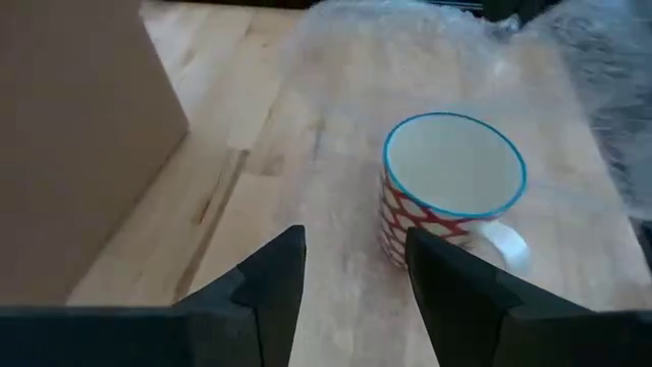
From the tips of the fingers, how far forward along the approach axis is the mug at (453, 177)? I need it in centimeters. Roughly 9.9 cm.
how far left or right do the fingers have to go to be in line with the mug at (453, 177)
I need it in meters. It comes to 0.067 m to the right.
